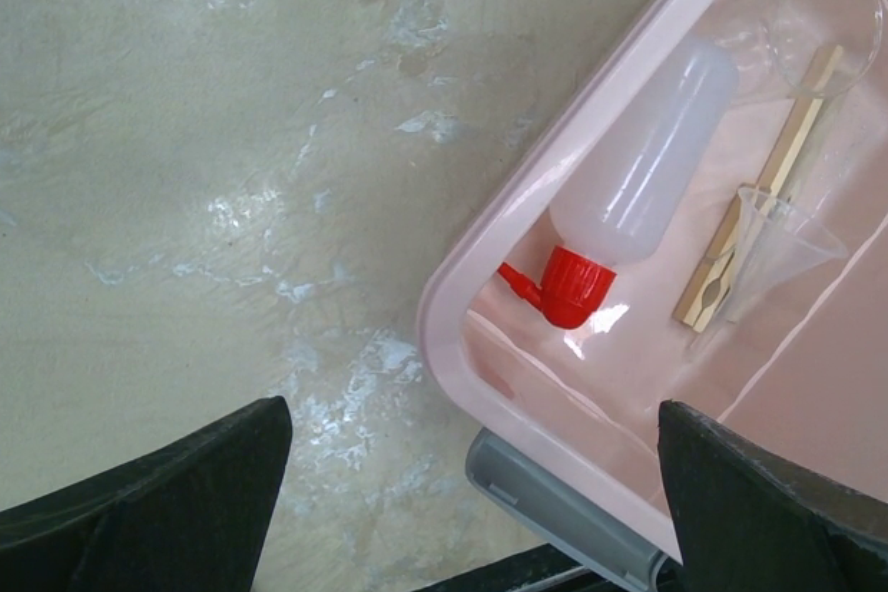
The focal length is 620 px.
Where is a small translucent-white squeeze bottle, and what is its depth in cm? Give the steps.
Pixel: (613, 205)
Endpoints: (539, 308), (731, 58)
Size in the image = √((731 − 539)² + (308 − 58)²) = 315 px
Real size ≈ 14.9 cm
Depth = focal length × real size / size in the image = 620 × 14.9 / 315 = 29.3 cm
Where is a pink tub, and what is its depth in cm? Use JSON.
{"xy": [858, 374], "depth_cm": 29.9}
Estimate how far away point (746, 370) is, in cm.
36.2
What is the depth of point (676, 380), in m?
0.383
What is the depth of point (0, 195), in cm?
27.9
